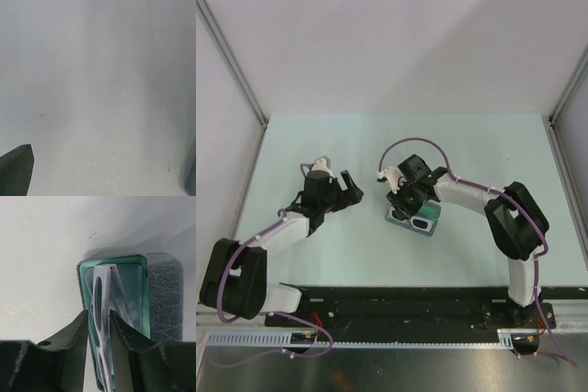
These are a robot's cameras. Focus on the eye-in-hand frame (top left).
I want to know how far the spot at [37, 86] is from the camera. About 20.5 cm.
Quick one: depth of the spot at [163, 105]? About 24.8 cm.
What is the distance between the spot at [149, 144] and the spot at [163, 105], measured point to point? About 3.5 cm.
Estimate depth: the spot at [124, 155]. About 23.1 cm.
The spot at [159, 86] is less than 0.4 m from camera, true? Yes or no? Yes.
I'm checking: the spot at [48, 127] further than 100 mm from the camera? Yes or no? Yes.
